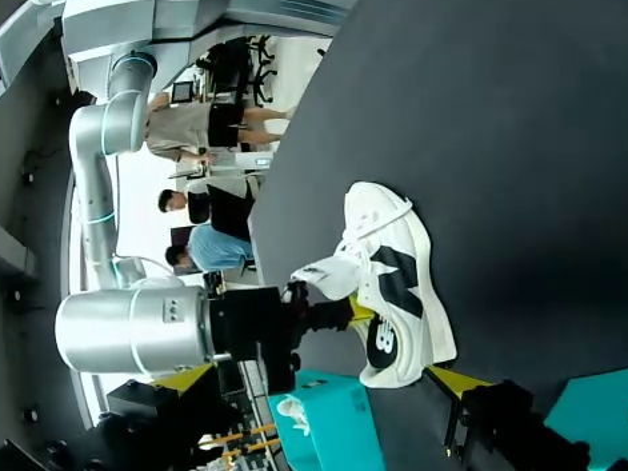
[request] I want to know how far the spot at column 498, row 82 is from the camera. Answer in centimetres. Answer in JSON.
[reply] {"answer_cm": 22}
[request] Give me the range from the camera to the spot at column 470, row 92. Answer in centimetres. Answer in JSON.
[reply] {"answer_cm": 26}
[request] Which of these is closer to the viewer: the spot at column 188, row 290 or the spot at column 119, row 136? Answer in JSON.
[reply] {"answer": "spot at column 188, row 290"}
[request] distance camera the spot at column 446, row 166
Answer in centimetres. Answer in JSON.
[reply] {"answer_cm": 31}
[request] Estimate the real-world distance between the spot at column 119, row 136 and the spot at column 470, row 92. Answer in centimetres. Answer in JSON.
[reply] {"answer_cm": 62}
